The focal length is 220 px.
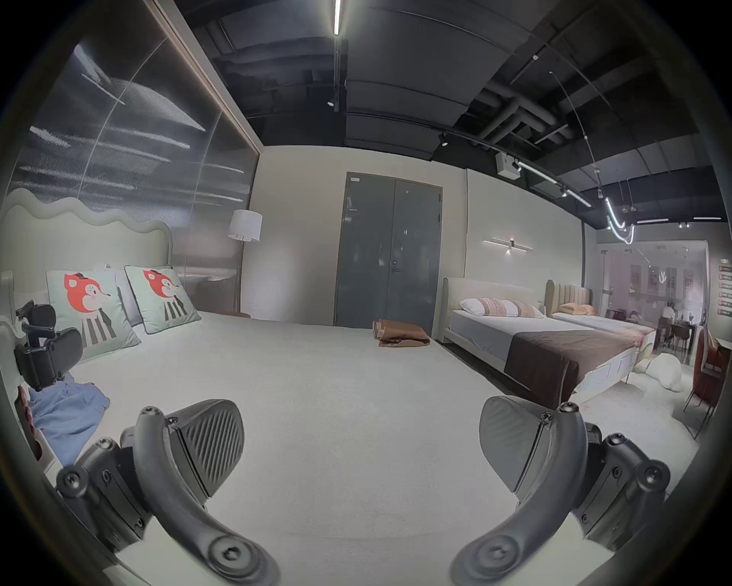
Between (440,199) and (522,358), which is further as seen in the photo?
(440,199)

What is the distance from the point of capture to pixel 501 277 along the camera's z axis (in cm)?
316.0

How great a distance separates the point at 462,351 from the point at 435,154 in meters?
3.029

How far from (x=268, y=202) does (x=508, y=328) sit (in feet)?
10.890

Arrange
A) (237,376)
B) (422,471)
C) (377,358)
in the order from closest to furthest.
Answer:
1. (422,471)
2. (237,376)
3. (377,358)

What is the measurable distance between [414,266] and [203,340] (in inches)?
107.30

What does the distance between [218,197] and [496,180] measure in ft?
13.780

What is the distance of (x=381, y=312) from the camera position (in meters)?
3.050

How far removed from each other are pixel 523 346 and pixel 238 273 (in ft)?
10.932

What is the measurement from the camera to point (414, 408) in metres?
0.518

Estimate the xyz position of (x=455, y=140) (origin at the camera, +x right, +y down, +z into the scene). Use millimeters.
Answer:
(1554, -2664, 2935)

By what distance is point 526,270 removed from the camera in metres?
3.191

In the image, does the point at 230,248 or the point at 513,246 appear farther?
the point at 513,246

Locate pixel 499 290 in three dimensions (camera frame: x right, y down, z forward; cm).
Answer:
(205.7, -5.9, 295.2)

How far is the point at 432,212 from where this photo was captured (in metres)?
2.983

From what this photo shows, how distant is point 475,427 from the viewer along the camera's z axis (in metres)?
0.425

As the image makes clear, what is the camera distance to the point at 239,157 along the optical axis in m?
2.146

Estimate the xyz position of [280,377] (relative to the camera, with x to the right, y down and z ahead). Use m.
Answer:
(-0.266, 0.260, 0.613)

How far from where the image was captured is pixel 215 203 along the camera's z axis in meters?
1.892

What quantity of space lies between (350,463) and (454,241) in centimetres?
325.0

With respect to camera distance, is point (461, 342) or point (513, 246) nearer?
point (461, 342)

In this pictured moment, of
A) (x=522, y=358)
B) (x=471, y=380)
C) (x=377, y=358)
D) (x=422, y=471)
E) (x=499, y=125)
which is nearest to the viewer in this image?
(x=422, y=471)

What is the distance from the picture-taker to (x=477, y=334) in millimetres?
2132
